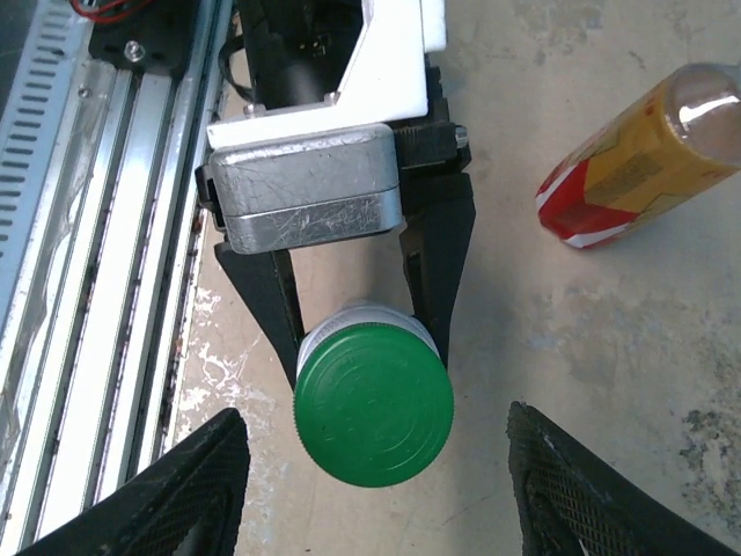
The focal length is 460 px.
**Question:** Which way could the bottle at 673,145 slide in the image and risk hitting the green cap at 374,390, right or left?
**Answer:** left

**Question:** If you extend the line from the bottle at 673,145 through the green cap at 374,390 beyond the green cap at 374,390, does it keep heading left or right horizontally?
**Answer:** left

**Question:** Plotting raw top-origin pixel (x, y) centers on a standard y-up chart, which point sits nearer the chart's top, the bottle at 673,145 or the green cap at 374,390?
**Answer:** the green cap

